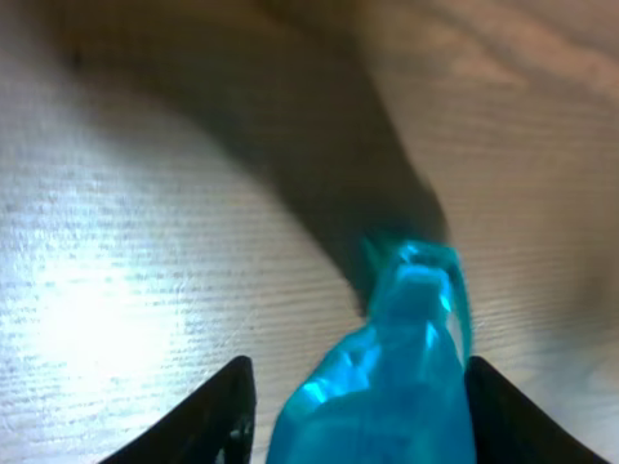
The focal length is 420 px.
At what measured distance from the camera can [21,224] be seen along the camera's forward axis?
0.126m

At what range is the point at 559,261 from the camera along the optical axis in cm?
23.2

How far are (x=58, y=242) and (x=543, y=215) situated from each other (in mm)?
213

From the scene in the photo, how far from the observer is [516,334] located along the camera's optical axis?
24.7 cm

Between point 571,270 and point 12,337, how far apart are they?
27.4 cm

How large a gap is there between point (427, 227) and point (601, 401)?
0.307 m

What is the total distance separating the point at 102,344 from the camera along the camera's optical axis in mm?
151

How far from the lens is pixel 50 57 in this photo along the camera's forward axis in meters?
0.112

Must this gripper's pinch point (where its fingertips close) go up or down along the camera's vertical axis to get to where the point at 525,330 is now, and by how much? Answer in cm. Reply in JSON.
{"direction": "down", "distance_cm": 2.8}

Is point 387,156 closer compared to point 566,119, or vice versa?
point 387,156

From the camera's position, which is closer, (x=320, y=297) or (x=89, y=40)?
(x=89, y=40)

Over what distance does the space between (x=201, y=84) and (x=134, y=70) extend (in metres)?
0.018

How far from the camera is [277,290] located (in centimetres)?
16.8

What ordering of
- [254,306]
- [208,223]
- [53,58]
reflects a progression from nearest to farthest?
[53,58] < [208,223] < [254,306]

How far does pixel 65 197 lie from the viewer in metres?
0.127

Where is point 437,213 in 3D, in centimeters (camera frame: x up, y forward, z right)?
(0.8, 18.2, 5.7)

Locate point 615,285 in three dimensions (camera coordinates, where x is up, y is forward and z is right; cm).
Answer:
(-3.7, 27.1, 21.3)

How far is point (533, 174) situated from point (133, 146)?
0.173m

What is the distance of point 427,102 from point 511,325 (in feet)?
0.511

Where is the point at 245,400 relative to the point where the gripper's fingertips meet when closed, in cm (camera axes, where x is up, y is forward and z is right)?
(-0.1, -0.6, -2.1)

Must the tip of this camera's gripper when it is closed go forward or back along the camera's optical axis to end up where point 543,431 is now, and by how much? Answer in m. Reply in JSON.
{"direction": "back", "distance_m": 0.036}

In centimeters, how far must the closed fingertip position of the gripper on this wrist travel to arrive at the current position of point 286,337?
8.7

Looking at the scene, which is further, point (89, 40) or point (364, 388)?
point (89, 40)

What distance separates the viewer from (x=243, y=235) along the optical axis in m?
0.152

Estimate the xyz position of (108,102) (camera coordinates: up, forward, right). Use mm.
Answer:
(36, 121, -55)

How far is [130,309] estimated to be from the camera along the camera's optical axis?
149mm

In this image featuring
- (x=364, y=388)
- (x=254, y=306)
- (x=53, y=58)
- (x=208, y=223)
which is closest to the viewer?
(x=364, y=388)
